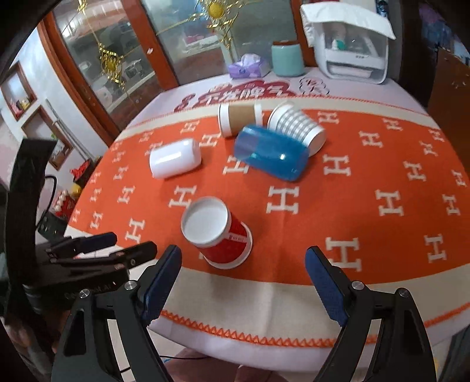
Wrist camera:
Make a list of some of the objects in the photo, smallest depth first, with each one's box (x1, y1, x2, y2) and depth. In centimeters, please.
1. red paper cup: [181, 197, 253, 269], 18.2 cm
2. blue plastic cup: [234, 125, 309, 181], 24.4 cm
3. checkered paper cup: [268, 102, 326, 156], 27.3 cm
4. white plastic cup: [149, 138, 202, 179], 30.7 cm
5. brown and white cup: [218, 102, 263, 138], 32.4 cm
6. teal canister: [271, 41, 305, 77], 45.2 cm
7. purple tissue pack: [228, 53, 271, 79], 53.2 cm

